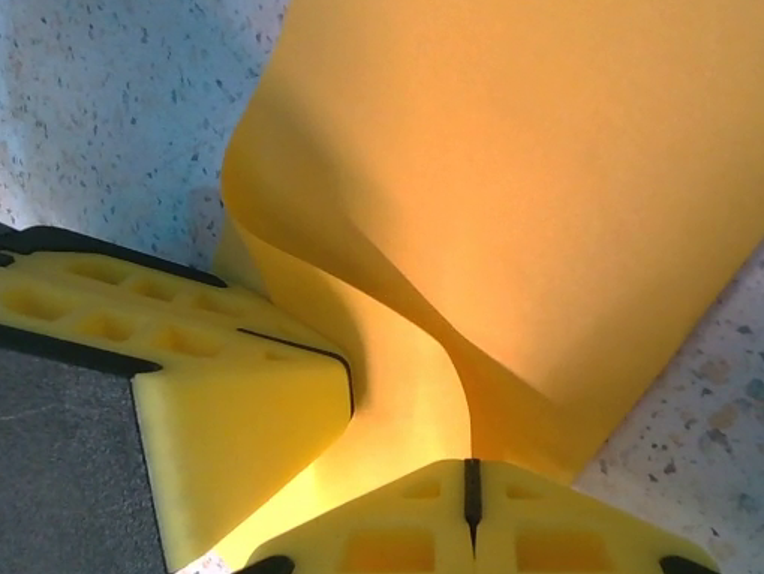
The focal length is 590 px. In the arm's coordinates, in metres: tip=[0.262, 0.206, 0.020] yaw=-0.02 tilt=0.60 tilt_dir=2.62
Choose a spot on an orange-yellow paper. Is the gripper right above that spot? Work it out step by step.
Orange-yellow paper: at (529, 125)
Spot straight below the gripper: (509, 460)
Offset right in the picture ≈ 0.004 m
Offset up in the picture ≈ 0.057 m
Picture right, in the arm's axes = (cos(yaw), sin(yaw)) = (cos(-0.02), sin(-0.02)) = (1.000, -0.020)
Picture up, in the arm's axes = (-sin(yaw), cos(yaw)) = (0.020, 1.000)
Move = offset right × picture right + offset up × picture up = 0.004 × (1.000, -0.020) + 0.057 × (0.020, 1.000) = (0.005, 0.057) m
New position = tip + move = (0.262, 0.206) + (0.005, 0.057) = (0.267, 0.263) m
Length of the move = √(0.005² + 0.057²) = 0.057 m
Lined up (within 0.02 m)? 0.057 ≥ 0.02, so no
